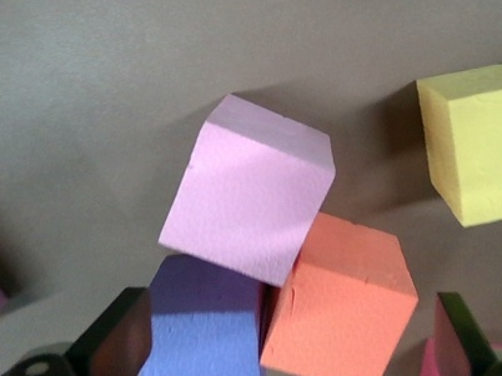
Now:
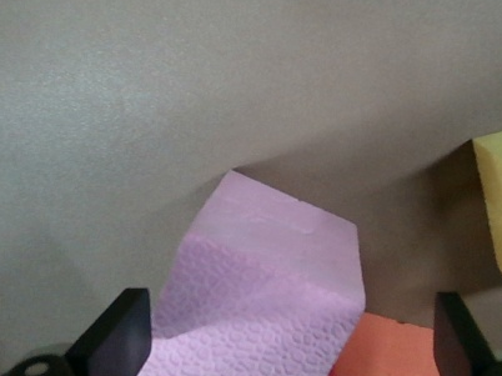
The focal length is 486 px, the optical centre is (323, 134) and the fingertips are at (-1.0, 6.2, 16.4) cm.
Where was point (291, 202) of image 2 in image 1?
[278, 117]
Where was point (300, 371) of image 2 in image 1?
[289, 224]
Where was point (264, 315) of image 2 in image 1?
[262, 182]
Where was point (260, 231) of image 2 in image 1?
[255, 130]
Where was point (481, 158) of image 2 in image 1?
[421, 93]
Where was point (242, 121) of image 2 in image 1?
[240, 55]
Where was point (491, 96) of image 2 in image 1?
[432, 49]
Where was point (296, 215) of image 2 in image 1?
[283, 124]
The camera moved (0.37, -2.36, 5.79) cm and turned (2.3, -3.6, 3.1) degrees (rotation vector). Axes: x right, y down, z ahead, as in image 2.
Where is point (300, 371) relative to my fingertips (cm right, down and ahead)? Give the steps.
Same point in image 1: (289, 224)
Lens distortion: small
With the camera's turn undone = (289, 224) rotated by (-2.3, 3.6, -3.1) degrees = (325, 245)
Disparity in y = 245 - 371 = -126 px
Pixels from centre = 245 - 134 = 111 px
Depth = (focal length × move down - pixels from centre × move ahead) / disparity = (486 × (-2.36) - 111 × 5.79) / (-126) = (-1146.96 - 642.69) / (-126) = -1789.65 / (-126) = 14.2 cm
Right of the camera = (x - centre x) × depth / focal length = (300 - 323) × 14.2 / 486 = -0.7 cm
Down from the camera = (y - centre y) × depth / focal length = (371 - 134) × 14.2 / 486 = 6.9 cm
From the fingertips = (right, down, depth) - fingertips = (-0.7, 6.9, 14.2) - (-1.0, 6.2, 16.4) = (0.3, 0.7, -2.2) cm
If I closed now, would that point be between the fingertips? yes
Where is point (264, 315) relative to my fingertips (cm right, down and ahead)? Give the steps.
Same point in image 1: (262, 182)
Lens distortion: small
With the camera's turn undone = (262, 182) rotated by (-2.3, 3.6, -3.1) degrees = (296, 204)
Disparity in y = 204 - 315 = -111 px
Pixels from centre = 204 - 134 = 70 px
Depth = (focal length × move down - pixels from centre × move ahead) / disparity = (486 × (-2.36) - 70 × 5.79) / (-111) = (-1146.96 - 405.3) / (-111) = -1552.26 / (-111) = 14.0 cm
Right of the camera = (x - centre x) × depth / focal length = (264 - 323) × 14.0 / 486 = -1.7 cm
Down from the camera = (y - centre y) × depth / focal length = (315 - 134) × 14.0 / 486 = 5.2 cm
From the fingertips = (right, down, depth) - fingertips = (-1.7, 5.2, 14.0) - (-1.0, 6.2, 16.4) = (-0.7, -1.0, -2.4) cm
If I closed now, would that point be between the fingertips? maybe
